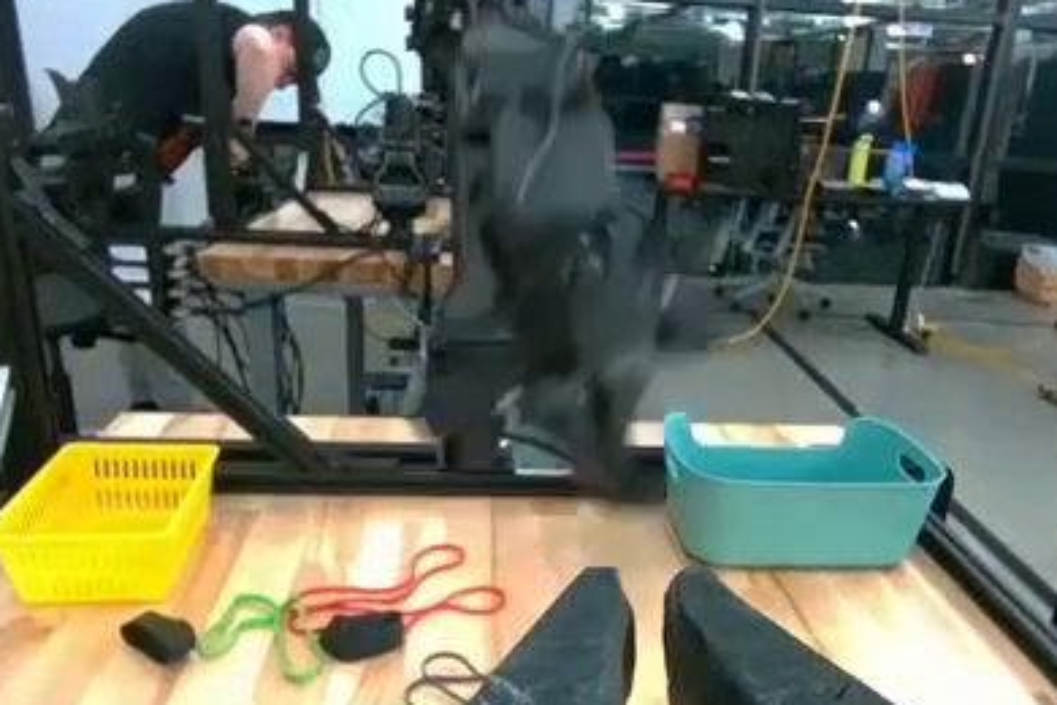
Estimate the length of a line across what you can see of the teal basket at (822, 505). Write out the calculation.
Physical size ≈ 17.2 cm
Edges: (668, 488), (934, 496)
Apparent size = sqrt((934 - 668)^2 + (496 - 488)^2) = 266 px
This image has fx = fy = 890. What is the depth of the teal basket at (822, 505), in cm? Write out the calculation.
Distance = focal length * physical size / apparent size = 890 * 17.2 / 266 = 57.5 cm
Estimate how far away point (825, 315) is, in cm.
374.6
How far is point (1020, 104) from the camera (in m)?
3.33
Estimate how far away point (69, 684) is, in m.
0.46
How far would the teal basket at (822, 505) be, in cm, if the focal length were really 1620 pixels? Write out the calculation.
Distance = focal length * physical size / apparent size = 1620 * 17.2 / 266 = 104.8 cm
